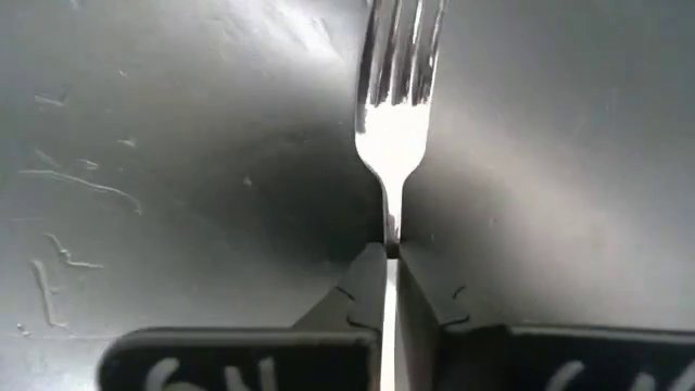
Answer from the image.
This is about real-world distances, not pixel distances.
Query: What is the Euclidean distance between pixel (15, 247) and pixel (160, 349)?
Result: Approximately 0.113m.
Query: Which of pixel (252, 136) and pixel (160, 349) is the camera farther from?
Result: Pixel (252, 136).
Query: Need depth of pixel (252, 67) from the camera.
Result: Approximately 0.102m.
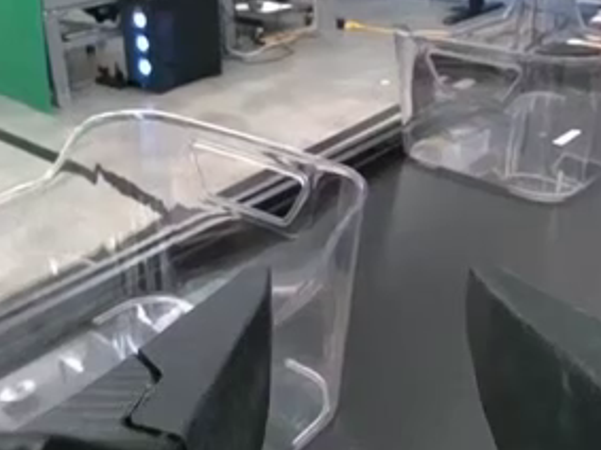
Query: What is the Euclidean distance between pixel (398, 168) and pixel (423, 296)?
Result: Approximately 0.176m.
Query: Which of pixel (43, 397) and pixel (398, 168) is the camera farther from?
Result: Pixel (398, 168).
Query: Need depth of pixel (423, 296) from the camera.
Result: Approximately 0.392m.
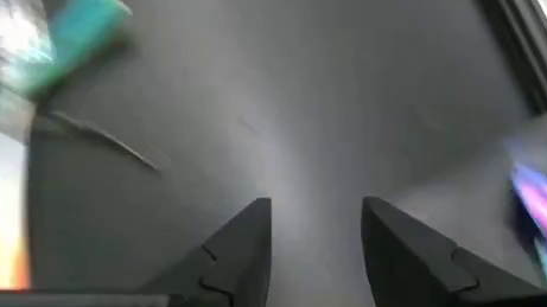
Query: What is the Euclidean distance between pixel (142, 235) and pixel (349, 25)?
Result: Approximately 0.202m.
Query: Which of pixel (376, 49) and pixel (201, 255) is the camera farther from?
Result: Pixel (376, 49).
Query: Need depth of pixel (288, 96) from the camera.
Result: Approximately 0.262m.
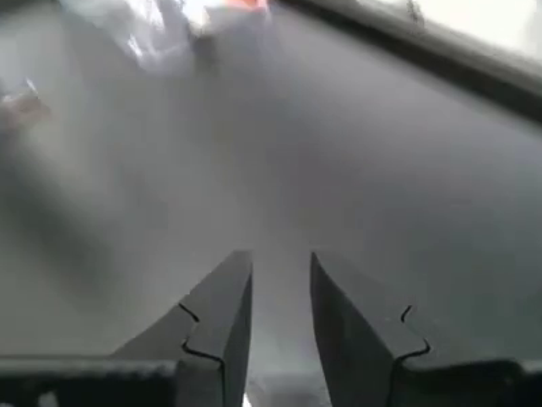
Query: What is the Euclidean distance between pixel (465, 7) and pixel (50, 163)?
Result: Approximately 2.241m.
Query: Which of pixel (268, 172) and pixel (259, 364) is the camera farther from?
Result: Pixel (268, 172).
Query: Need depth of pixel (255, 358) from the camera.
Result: Approximately 0.209m.
